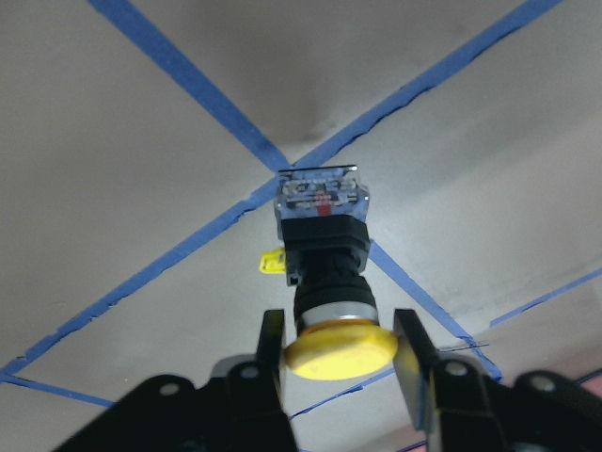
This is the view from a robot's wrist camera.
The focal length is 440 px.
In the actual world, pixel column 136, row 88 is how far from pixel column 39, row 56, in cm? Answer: Approximately 3.2 cm.
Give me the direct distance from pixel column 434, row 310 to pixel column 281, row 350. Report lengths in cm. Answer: Approximately 23.3 cm.
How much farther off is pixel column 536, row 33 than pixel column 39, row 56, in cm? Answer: Approximately 2.9 cm.
